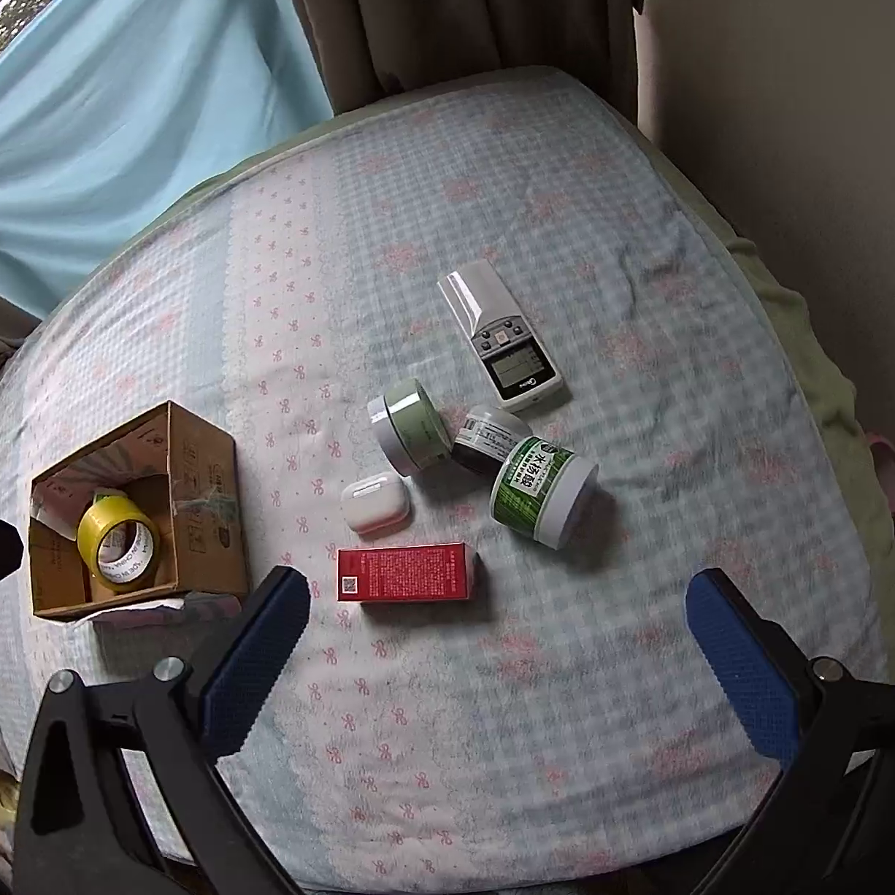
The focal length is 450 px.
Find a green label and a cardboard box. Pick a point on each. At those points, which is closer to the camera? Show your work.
Green label: at (536, 461), depth ≈ 30.4 cm
Cardboard box: at (143, 458), depth ≈ 36.7 cm
Comparison: 30.4 < 36.7
Answer: green label
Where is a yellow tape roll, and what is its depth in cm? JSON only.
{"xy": [127, 573], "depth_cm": 34.5}
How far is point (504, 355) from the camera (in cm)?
38.0
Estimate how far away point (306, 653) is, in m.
0.338
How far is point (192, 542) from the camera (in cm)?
30.1
